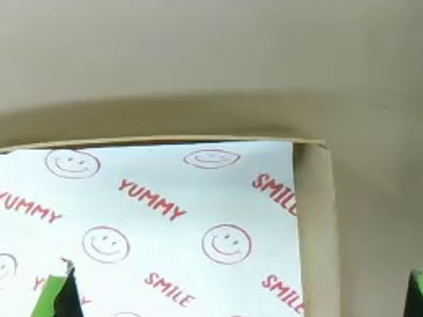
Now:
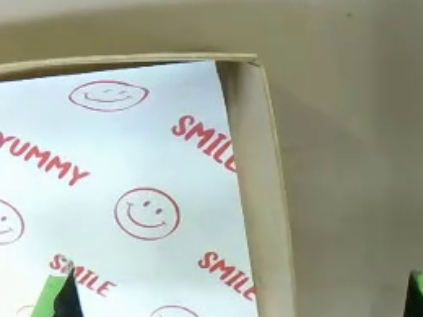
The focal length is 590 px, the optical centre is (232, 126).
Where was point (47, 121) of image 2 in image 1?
[162, 173]
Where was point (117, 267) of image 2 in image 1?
[198, 284]
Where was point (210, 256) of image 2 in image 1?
[271, 278]
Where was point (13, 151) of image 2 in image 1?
[131, 193]
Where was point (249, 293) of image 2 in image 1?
[299, 308]
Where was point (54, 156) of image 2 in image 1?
[161, 198]
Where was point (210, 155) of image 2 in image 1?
[278, 202]
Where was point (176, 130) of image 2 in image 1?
[255, 184]
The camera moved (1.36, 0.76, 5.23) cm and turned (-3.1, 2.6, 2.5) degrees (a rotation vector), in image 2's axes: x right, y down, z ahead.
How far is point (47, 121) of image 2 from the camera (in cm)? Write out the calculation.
Same point in image 1: (162, 173)
Lens distortion: too large to triangulate
Estimated depth ≈ 13.8 cm
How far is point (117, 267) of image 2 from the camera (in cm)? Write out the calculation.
Same point in image 1: (198, 284)
Lens distortion: too large to triangulate
Estimated depth ≈ 17.0 cm
